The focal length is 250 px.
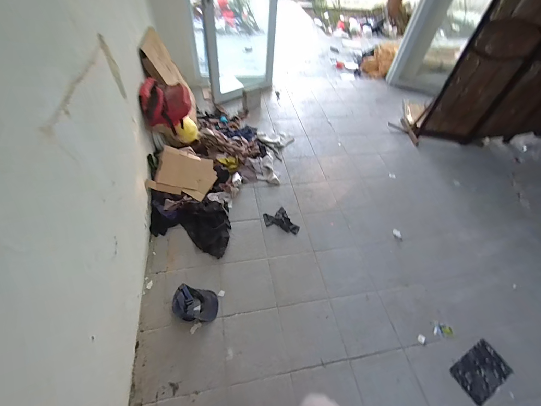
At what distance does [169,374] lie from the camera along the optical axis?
111.0cm

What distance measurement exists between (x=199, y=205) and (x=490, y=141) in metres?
2.428

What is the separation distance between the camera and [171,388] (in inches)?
42.51

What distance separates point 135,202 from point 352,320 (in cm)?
130.7

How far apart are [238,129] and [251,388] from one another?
182.2 centimetres

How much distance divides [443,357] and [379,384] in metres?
0.351

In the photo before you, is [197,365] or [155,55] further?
[155,55]

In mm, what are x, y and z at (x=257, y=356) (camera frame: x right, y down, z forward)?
(-62, 723, 1180)

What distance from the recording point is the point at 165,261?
1.415 meters

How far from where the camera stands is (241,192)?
5.745 feet

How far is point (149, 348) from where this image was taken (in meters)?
1.157

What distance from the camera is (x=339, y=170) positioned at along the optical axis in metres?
1.925

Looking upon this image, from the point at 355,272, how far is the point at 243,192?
2.895 feet

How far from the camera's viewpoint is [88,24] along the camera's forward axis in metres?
1.043

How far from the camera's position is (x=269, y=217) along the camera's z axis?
5.462 ft

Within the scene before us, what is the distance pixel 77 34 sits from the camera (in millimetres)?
949

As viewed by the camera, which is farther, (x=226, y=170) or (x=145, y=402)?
(x=226, y=170)

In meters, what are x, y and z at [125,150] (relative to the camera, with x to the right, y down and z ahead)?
(-0.741, -0.269, 1.278)

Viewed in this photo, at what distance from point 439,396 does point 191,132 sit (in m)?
2.048

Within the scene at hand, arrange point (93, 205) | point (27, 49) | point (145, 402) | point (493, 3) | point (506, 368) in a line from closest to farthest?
1. point (27, 49)
2. point (93, 205)
3. point (145, 402)
4. point (506, 368)
5. point (493, 3)

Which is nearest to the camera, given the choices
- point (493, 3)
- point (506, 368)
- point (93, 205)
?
point (93, 205)

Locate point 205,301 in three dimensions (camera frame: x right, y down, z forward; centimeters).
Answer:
(-32.9, 50.4, 127.5)

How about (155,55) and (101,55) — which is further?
(155,55)
